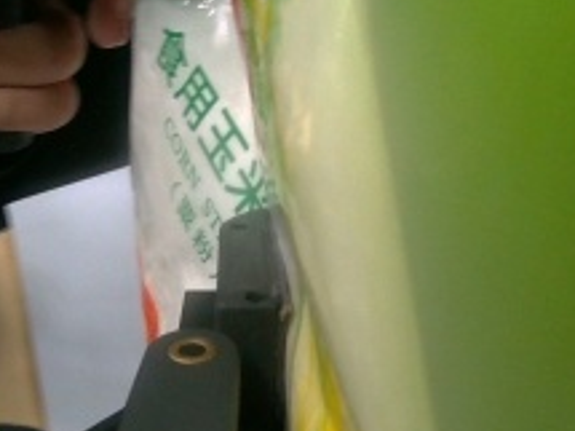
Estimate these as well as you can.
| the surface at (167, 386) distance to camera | 7.1 centimeters. |
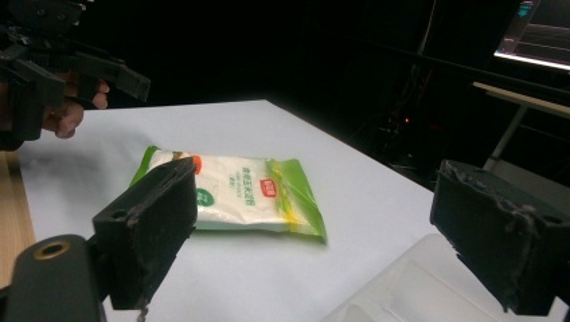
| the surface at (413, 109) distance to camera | 221.9 centimeters. |
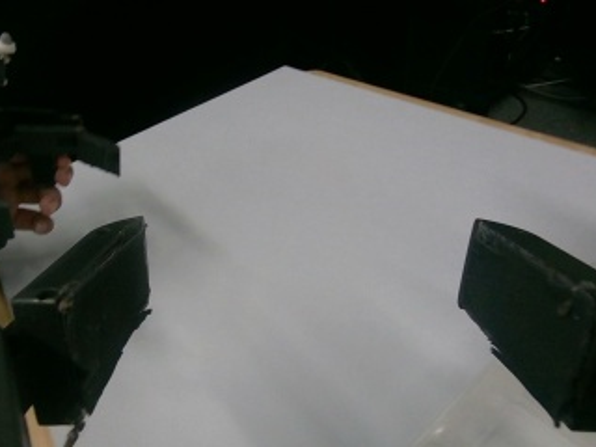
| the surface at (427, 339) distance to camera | 27.6 centimeters. |
